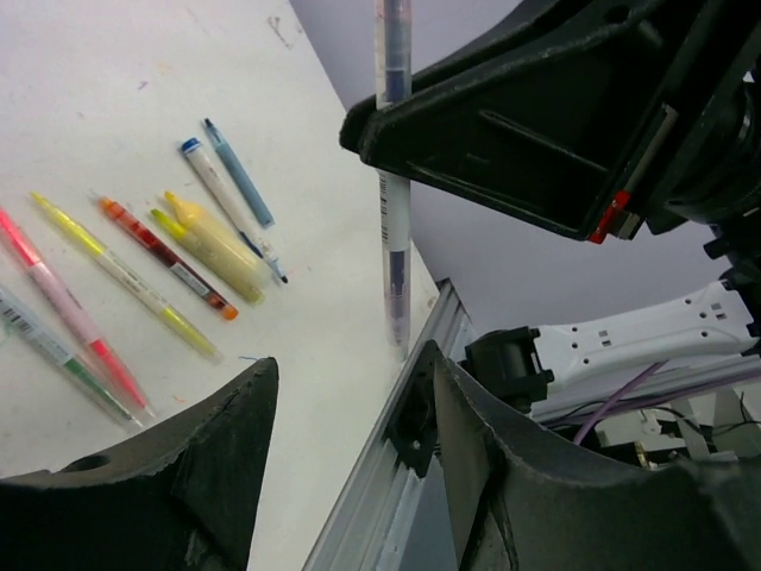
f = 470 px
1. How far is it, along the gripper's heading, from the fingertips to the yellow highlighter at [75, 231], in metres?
Close to 0.119 m.
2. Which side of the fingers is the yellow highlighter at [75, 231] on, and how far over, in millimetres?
That's 168 mm left.
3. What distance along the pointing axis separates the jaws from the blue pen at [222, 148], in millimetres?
Approximately 278 mm.
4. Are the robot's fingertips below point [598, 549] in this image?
No.
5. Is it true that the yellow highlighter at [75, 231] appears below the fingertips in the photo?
No.
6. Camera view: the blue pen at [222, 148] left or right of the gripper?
The answer is left.
